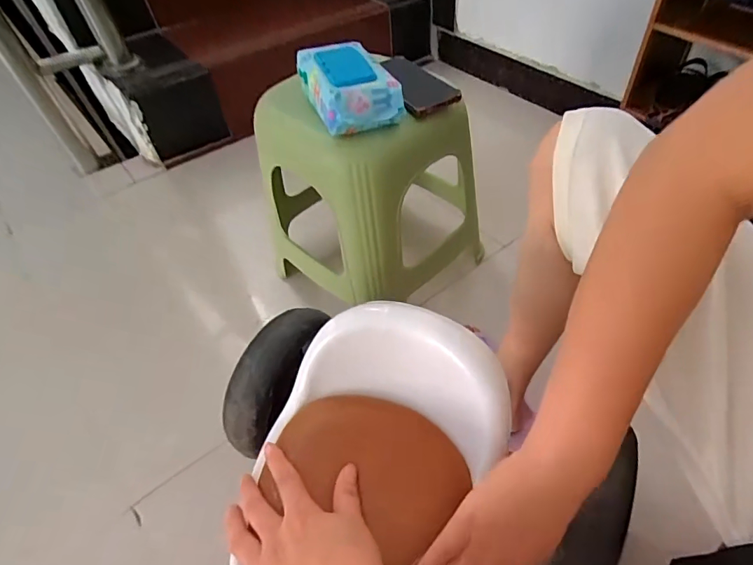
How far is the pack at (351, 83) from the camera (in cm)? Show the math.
Edges: (309, 102), (400, 84)
Physical size ≈ 12.9 cm
Size in pixels = √((400 − 309)² + (102 − 84)²) = 93 px
Focal length ≈ 450 px
Distance from the camera = focal length × physical size ÷ size in pixels = 450 × 12.9 ÷ 93 = 62.4 cm
